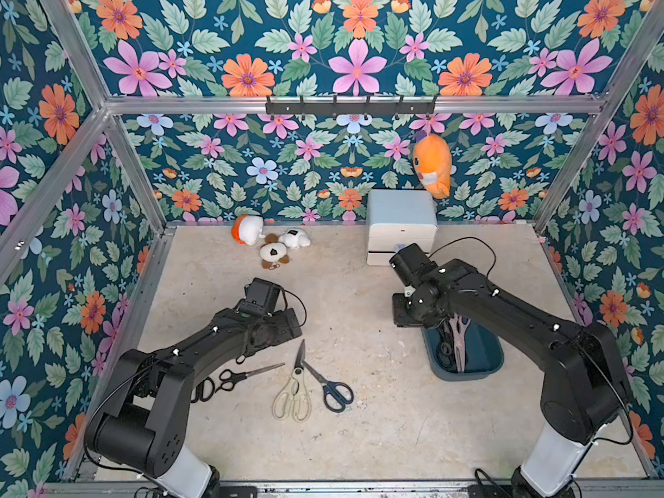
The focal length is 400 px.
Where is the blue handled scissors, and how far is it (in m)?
(336, 395), 0.892 m
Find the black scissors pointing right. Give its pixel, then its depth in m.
(227, 378), 0.917 m
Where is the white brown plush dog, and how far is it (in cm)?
(273, 252), 111.3 cm
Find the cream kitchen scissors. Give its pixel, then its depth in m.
(294, 402), 0.878 m
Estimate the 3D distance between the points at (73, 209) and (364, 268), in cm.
72.0
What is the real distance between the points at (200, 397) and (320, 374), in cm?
27.1
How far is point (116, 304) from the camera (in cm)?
105.3
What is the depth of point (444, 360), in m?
0.942
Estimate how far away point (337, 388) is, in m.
0.903
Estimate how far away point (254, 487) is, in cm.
77.1
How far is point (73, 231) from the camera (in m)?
0.881
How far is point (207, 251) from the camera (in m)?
1.176
